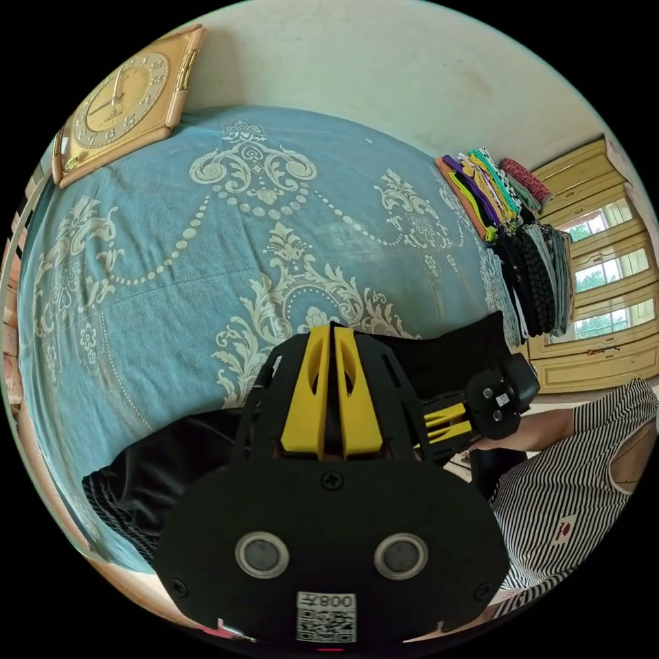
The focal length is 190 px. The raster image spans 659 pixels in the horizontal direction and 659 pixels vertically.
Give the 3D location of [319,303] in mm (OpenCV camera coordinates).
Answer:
(-16, -36, 222)

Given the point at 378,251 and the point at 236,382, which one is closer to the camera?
the point at 236,382

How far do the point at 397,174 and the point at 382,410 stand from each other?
513mm

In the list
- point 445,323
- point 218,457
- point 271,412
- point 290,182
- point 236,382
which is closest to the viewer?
point 271,412

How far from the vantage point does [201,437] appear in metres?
0.130

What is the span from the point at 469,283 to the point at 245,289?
0.478m

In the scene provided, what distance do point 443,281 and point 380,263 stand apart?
16.4cm

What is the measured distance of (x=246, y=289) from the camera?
188 mm

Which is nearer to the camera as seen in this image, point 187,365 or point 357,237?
point 187,365

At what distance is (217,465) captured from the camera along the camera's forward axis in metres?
0.128

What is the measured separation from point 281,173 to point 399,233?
0.730 feet

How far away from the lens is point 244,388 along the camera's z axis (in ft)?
0.567

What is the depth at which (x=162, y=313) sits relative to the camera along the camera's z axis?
0.147 metres

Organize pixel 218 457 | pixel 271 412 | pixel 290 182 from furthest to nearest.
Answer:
pixel 290 182 → pixel 218 457 → pixel 271 412

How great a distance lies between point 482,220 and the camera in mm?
463

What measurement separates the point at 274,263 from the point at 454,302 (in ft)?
1.122

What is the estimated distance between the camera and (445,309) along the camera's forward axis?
0.326 m

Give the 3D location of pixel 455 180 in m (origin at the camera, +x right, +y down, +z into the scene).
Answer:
(0.424, -0.534, 0.462)

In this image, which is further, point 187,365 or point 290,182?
point 290,182

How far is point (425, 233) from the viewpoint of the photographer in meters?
0.346

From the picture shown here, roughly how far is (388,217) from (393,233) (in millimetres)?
33

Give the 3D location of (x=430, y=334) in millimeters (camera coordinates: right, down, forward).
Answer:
(161, 0, 297)

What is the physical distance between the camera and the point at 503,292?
1.589 feet
